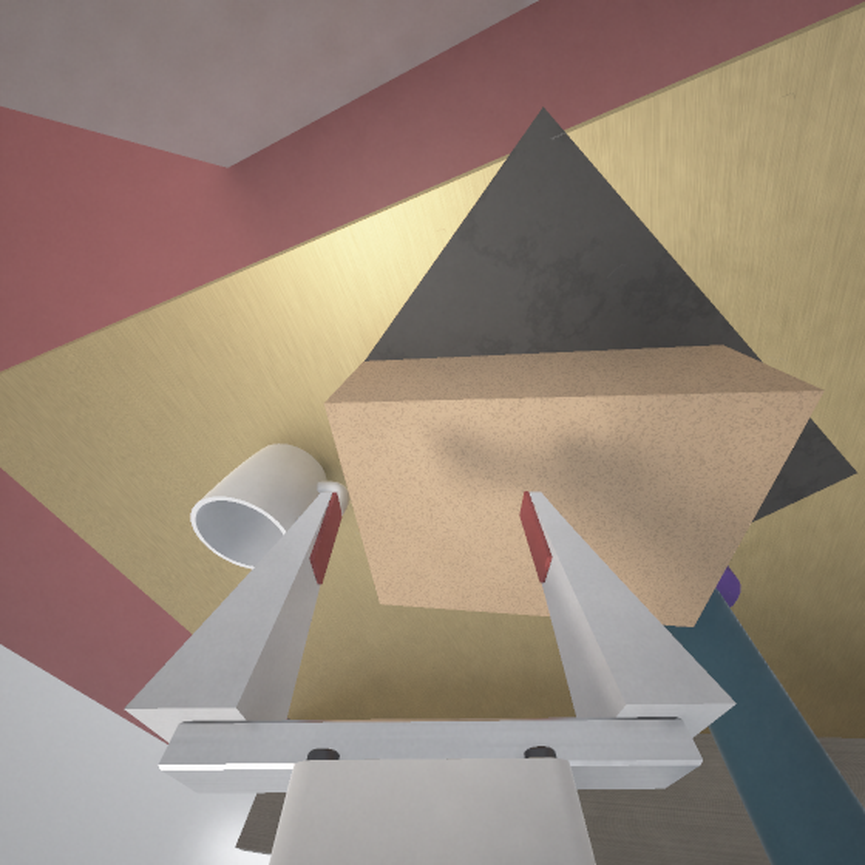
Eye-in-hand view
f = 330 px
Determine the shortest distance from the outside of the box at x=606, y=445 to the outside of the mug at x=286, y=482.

2.2 cm

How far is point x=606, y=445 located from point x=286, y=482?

22.5 cm

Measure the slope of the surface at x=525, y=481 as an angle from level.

0 deg

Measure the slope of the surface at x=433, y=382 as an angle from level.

90 deg

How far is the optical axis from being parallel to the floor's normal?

32 deg

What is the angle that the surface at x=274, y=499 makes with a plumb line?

1 deg

